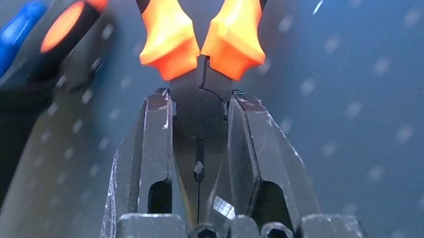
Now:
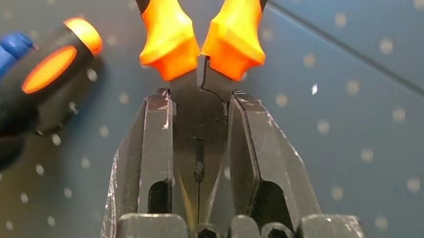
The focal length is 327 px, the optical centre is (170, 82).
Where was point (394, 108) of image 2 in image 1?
[406, 14]
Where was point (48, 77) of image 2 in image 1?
[62, 35]
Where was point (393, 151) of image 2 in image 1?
[410, 59]
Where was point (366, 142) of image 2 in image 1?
[379, 55]
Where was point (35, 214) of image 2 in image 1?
[79, 167]
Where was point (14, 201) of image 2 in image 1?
[60, 157]
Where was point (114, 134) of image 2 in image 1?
[134, 84]
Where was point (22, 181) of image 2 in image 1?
[64, 139]
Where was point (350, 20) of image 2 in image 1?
out of view
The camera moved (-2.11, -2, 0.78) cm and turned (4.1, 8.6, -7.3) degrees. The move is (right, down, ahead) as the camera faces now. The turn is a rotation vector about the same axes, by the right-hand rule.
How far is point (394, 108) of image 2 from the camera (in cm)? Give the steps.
Same point in image 1: (406, 14)
Lens distortion: too large to triangulate
Depth ≈ 15.6 cm
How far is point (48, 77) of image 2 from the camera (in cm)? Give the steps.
Same point in image 1: (62, 35)
Lens distortion: small
Without the rotation = (62, 35) rotated by (-4.1, -8.6, 7.3) degrees = (12, 39)
Disparity in y = 39 − 77 = -38 px
Pixels from centre = 39 − 82 = -43 px
Depth = (focal length × move down − pixels from centre × move ahead) ÷ disparity = (327 × (-2) − (-43) × 0.78) ÷ (-38) = (-654 − (-33.54)) ÷ (-38) = -620.46 ÷ (-38) = 16.3 cm
